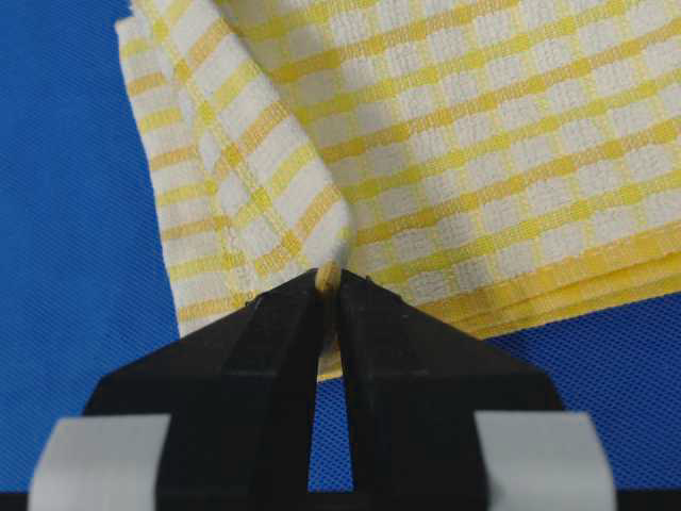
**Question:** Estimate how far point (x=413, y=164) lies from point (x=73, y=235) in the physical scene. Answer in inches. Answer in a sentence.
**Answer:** The 3D distance between point (x=73, y=235) and point (x=413, y=164) comes to 4.7 inches.

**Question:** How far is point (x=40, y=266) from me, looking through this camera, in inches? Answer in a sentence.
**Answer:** The camera depth at point (x=40, y=266) is 9.3 inches.

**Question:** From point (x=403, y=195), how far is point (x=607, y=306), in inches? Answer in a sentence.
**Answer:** The distance separating point (x=403, y=195) and point (x=607, y=306) is roughly 2.6 inches.

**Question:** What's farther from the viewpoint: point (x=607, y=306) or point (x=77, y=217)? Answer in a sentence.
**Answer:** Between point (x=607, y=306) and point (x=77, y=217), the one lying at greater depth is point (x=77, y=217).

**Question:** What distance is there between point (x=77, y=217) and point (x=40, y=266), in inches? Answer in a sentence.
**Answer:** The distance from point (x=77, y=217) to point (x=40, y=266) is 0.8 inches.

